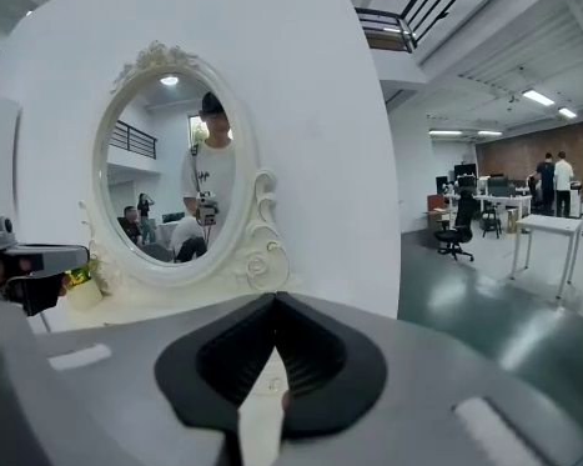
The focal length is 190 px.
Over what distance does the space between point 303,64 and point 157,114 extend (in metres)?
0.45

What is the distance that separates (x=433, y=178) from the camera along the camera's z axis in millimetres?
2946

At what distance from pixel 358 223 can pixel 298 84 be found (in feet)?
1.35

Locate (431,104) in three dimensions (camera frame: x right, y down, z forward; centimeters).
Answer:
(255.1, -214.1, 243.1)

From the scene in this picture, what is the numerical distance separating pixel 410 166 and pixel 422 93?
49.45 inches

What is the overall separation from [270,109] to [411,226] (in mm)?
3418

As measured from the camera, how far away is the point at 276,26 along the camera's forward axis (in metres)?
0.35

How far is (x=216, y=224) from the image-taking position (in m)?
0.47

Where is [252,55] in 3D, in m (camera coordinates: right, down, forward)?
(-0.100, -0.480, 0.367)

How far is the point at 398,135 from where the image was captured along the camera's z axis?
107.36 inches

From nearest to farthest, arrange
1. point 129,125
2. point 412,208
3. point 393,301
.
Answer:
point 129,125
point 393,301
point 412,208

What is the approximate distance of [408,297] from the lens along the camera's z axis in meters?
1.82

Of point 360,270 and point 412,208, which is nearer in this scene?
point 360,270

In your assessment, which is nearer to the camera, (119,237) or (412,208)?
(119,237)

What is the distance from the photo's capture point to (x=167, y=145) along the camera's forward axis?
0.43 meters

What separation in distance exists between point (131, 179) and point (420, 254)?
318.2 centimetres

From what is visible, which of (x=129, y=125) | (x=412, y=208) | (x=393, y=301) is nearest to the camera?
(x=129, y=125)

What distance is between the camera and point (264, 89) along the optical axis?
0.40m

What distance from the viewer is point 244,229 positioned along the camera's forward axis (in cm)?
44.1

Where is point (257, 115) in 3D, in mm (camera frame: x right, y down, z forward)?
(-83, -295, 409)

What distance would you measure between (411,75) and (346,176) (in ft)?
7.98

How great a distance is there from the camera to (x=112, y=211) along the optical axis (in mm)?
429
